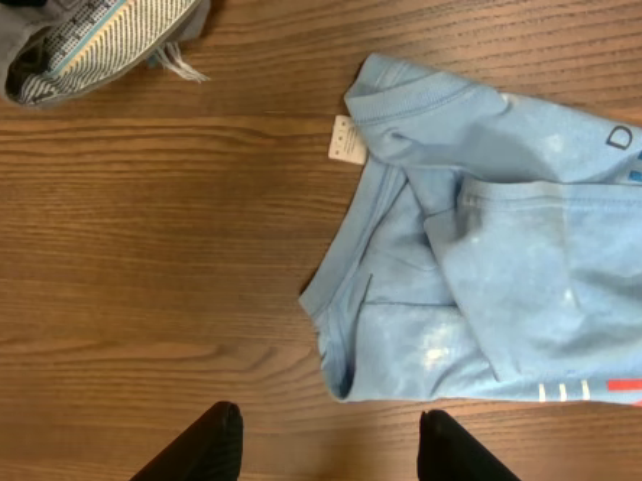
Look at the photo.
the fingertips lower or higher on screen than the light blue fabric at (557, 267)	lower
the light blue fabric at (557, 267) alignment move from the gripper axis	right: 0.15 metres, then down: 0.07 metres
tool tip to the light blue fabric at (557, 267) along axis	0.20 metres
